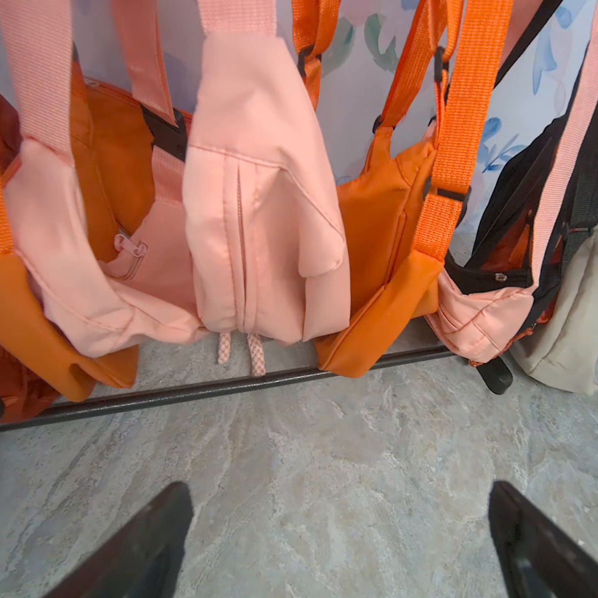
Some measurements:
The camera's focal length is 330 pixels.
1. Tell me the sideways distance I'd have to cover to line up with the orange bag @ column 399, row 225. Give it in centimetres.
Something like 4 centimetres to the right.
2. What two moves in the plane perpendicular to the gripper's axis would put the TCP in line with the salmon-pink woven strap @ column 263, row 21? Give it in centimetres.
The in-plane displacement from the gripper axis to the salmon-pink woven strap @ column 263, row 21 amounts to 4 centimetres to the left and 13 centimetres up.
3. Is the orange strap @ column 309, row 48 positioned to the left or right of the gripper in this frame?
Going by the photo, left.
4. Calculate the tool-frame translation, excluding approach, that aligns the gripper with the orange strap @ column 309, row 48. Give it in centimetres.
In gripper coordinates, pointing the fingers straight at the orange strap @ column 309, row 48 calls for a shift of 3 centimetres to the left and 14 centimetres up.
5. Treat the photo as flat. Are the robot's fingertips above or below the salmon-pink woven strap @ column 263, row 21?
The robot's fingertips appear below the salmon-pink woven strap @ column 263, row 21 in the photo.
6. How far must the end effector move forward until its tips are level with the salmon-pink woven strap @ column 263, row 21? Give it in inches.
Around 5 inches to go.
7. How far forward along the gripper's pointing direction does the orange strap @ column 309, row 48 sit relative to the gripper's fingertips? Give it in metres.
I'd say 0.27 metres.
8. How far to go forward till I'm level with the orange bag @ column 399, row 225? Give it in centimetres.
About 19 centimetres, forward only.
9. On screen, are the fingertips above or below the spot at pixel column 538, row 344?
In the image, the fingertips are below the spot at pixel column 538, row 344.
